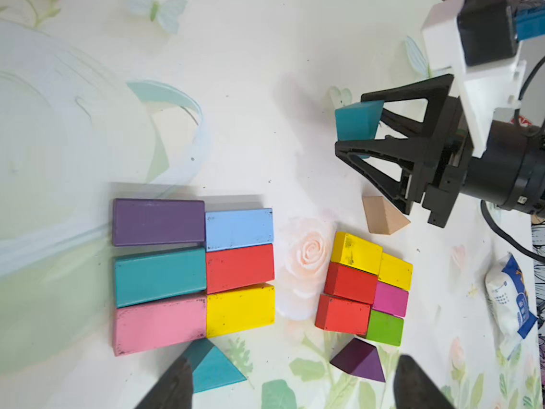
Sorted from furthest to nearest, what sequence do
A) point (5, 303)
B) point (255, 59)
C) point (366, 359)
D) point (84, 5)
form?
point (366, 359) > point (255, 59) > point (84, 5) > point (5, 303)

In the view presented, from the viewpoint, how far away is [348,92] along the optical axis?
14.03 inches

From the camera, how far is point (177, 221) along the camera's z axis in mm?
239

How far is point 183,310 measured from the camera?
0.785 ft

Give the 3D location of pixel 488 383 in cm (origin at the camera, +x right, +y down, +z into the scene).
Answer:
(35.2, 27.1, 50.6)

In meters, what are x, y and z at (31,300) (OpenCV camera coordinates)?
(-0.144, 0.054, 0.208)

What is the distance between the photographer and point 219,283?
255 mm

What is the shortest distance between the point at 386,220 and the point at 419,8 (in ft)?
0.994

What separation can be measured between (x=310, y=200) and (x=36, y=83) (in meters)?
0.226

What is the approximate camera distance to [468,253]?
1.600 ft

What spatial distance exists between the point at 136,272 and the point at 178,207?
49mm

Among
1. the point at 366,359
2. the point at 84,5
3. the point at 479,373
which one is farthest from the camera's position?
the point at 479,373

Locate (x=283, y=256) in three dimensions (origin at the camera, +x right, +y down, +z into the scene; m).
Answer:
(0.011, 0.045, 0.304)

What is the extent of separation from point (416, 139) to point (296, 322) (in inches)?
7.43

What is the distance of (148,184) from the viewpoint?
24.4 cm

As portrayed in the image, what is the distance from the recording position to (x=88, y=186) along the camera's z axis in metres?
0.225

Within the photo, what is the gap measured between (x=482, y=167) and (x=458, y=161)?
2.7cm

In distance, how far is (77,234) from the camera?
221mm

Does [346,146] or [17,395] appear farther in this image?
[346,146]

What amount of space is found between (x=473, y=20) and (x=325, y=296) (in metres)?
0.243

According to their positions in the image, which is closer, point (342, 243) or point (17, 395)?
point (17, 395)

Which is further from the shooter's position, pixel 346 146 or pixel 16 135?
pixel 346 146

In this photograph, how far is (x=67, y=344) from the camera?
0.712 feet
